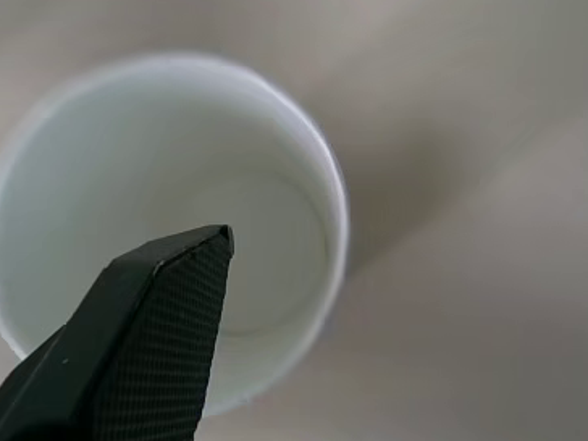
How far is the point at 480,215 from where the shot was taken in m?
0.211

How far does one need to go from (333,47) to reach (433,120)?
1.70 inches

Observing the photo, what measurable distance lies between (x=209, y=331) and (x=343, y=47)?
14.8 cm

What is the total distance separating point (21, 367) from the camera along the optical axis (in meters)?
0.069

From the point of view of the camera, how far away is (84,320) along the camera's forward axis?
72 mm

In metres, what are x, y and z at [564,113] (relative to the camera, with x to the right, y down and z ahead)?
(0.094, -0.037, 0.211)

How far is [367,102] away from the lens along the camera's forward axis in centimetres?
21.8

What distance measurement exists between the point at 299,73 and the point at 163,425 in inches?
6.41

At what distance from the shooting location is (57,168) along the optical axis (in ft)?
0.483

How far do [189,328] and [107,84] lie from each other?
0.070 metres

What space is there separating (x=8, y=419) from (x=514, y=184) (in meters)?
0.182

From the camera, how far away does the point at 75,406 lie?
0.062m

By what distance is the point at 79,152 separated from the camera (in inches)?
5.91

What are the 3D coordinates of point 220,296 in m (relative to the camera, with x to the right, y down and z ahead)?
(-0.011, 0.012, 0.103)

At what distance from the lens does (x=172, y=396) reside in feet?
0.264

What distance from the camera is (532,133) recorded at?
212 mm

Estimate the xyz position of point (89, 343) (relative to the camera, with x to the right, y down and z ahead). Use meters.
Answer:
(-0.020, 0.012, 0.068)

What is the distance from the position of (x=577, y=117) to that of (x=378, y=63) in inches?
2.82
